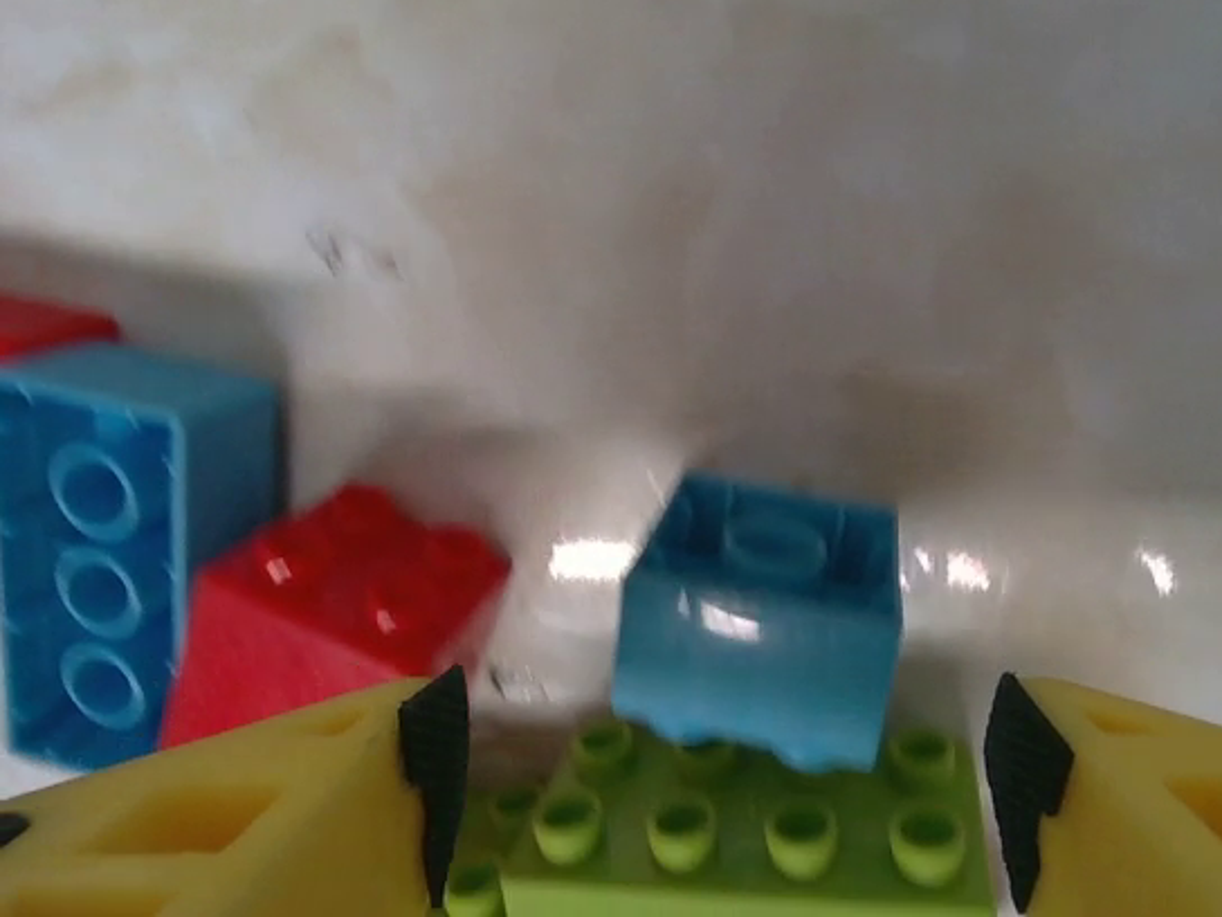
**Question:** Would you mind estimating how wide the small blue brick seen at x=760, y=612 is? Give it in mm.
**Answer:** About 32 millimeters.

**Question:** What's the camera depth reading for the small blue brick seen at x=760, y=612? Give it in mm.
**Answer:** About 102 millimeters.

**Question:** How far from the camera would you say the red block seen at x=324, y=601 is? Give it in mm.
**Answer:** About 115 millimeters.

**Question:** How much distance lies between the red block seen at x=324, y=601 and the flat lime brick seen at x=719, y=839, point to point? Give it in mm.
**Answer:** About 62 millimeters.

